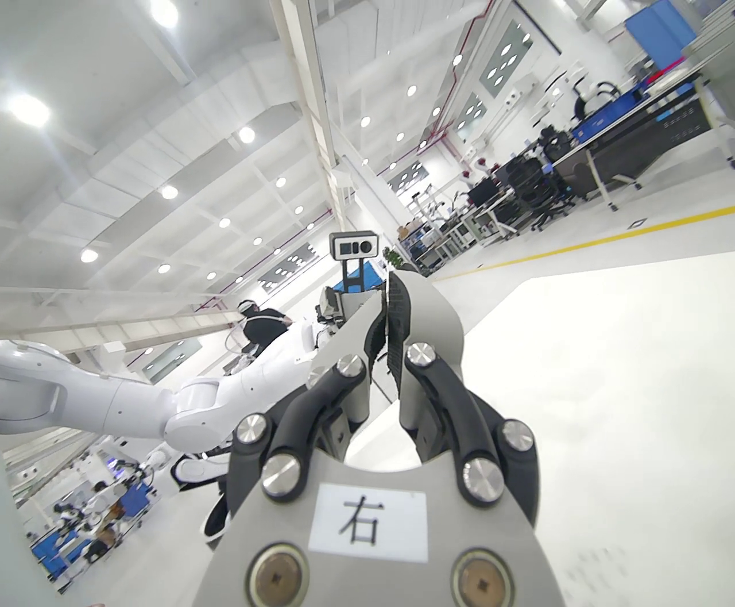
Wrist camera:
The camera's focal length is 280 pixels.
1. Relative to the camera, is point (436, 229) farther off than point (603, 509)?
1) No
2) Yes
2
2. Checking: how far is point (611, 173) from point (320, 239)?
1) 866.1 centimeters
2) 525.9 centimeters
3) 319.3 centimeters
2
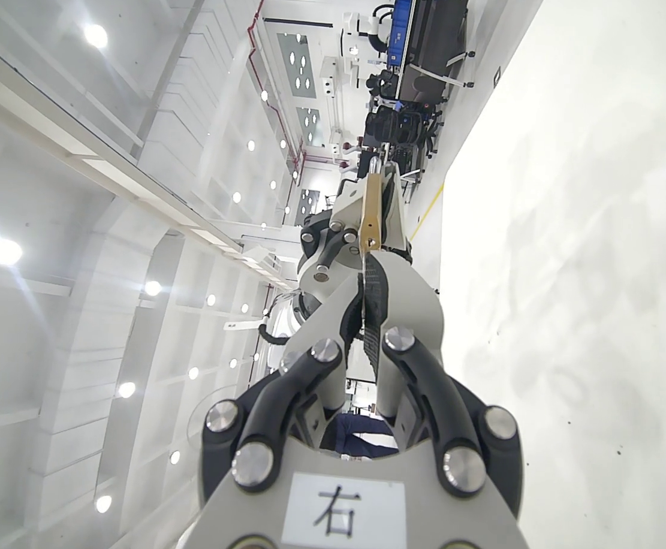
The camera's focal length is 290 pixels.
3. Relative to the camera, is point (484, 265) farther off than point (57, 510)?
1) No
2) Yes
1
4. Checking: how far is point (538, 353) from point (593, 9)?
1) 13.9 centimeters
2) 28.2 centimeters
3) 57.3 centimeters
2
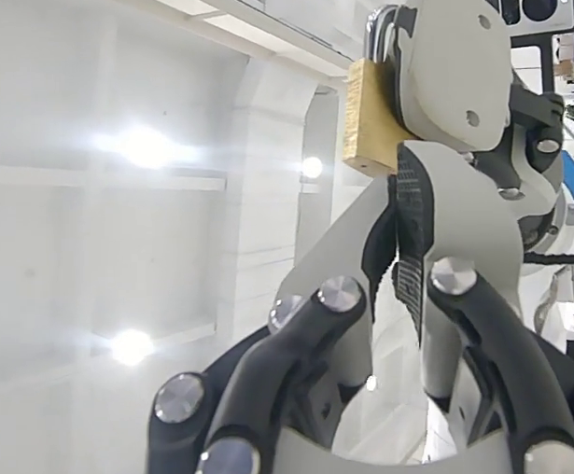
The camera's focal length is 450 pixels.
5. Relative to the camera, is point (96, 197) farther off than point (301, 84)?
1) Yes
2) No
2
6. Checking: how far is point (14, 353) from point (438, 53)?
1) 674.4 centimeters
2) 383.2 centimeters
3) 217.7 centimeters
2
